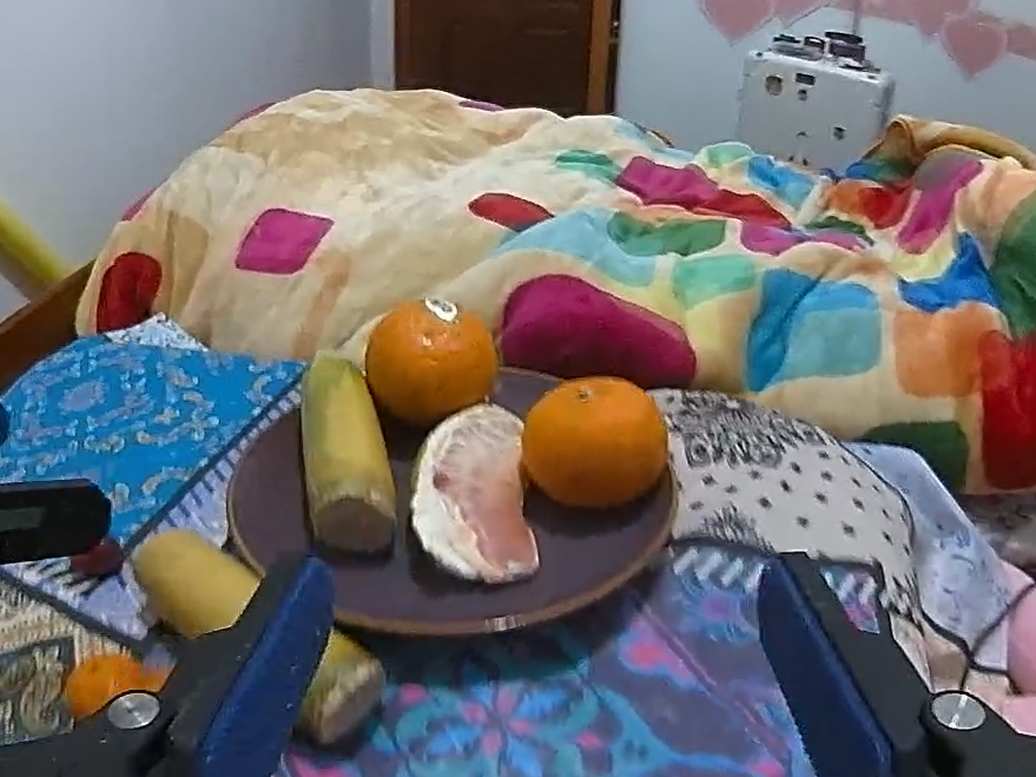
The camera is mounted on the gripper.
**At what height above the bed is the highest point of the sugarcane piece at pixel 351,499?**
Its top is 4.4 cm up.

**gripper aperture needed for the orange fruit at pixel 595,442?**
I'd say 6.2 cm.

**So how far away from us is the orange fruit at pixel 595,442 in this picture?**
That's 29.9 cm.

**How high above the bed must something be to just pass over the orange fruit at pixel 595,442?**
Its top is 5.4 cm up.

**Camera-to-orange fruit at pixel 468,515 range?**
Around 28.6 cm.

